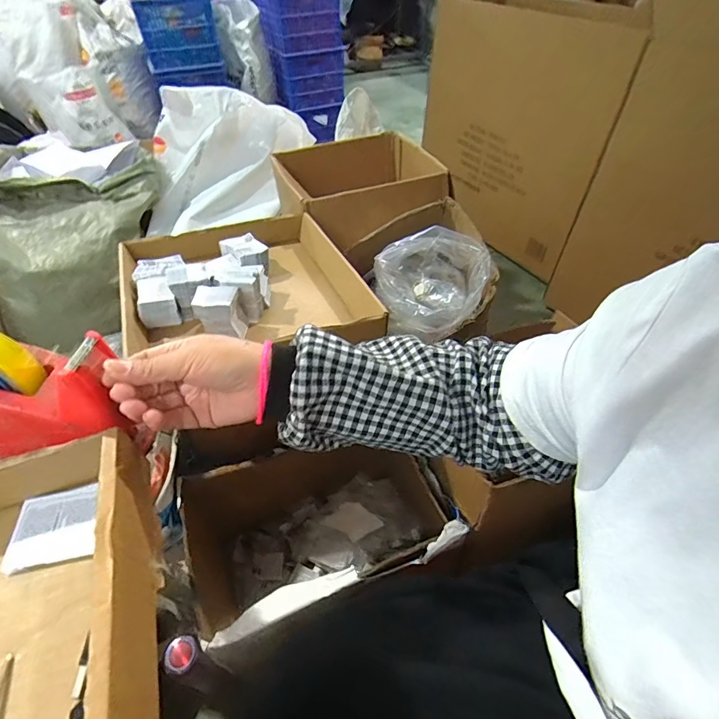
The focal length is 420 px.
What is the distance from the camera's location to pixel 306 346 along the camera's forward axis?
0.300 m

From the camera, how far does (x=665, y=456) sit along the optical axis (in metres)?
0.207

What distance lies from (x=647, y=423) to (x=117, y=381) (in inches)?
12.78

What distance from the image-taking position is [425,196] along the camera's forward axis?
3.077 ft

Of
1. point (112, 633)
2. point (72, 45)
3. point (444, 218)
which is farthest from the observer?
point (72, 45)

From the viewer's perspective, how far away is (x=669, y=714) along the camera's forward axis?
19.5 cm

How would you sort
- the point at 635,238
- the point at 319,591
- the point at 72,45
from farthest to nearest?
the point at 72,45, the point at 635,238, the point at 319,591

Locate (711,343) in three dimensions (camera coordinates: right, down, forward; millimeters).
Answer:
(148, -7, 178)

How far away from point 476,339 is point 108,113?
2.393 m

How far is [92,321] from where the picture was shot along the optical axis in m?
1.042

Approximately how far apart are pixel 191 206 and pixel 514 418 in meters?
1.131

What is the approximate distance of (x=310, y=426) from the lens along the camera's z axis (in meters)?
0.325

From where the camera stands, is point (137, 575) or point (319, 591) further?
point (319, 591)

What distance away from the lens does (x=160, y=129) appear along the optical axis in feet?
3.792

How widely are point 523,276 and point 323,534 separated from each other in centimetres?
130.2

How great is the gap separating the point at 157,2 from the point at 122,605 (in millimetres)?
2599

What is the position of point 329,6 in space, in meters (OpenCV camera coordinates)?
(-0.149, -1.781, 2.135)

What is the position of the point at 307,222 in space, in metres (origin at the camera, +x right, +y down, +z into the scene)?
(-0.107, -0.283, 0.873)

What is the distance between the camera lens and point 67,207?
1.070 metres

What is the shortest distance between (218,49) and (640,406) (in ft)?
8.632

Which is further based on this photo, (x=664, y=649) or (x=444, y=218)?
(x=444, y=218)

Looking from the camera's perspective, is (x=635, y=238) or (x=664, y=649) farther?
(x=635, y=238)

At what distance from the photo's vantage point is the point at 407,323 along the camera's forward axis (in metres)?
0.786
